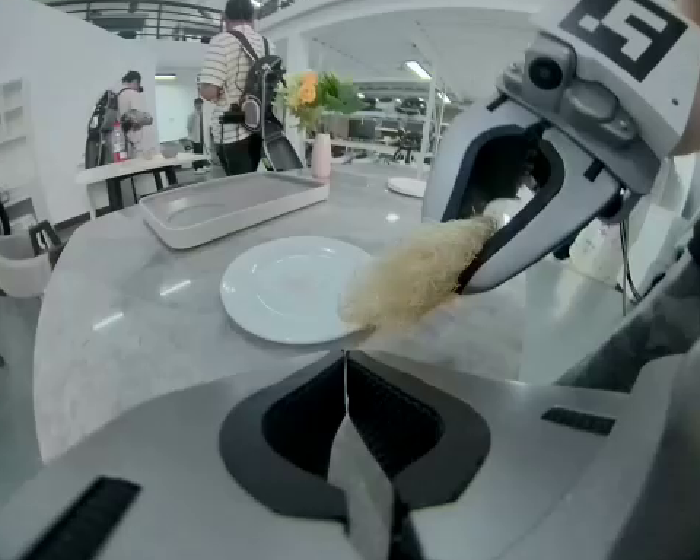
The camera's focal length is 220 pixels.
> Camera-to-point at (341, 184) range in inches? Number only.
21.6
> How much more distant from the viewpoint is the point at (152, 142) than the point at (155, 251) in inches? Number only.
70.6
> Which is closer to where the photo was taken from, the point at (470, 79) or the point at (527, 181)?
point at (527, 181)
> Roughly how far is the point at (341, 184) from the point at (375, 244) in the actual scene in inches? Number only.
13.0
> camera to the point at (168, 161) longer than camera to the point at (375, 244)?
Yes.
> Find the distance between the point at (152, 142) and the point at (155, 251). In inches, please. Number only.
140.1
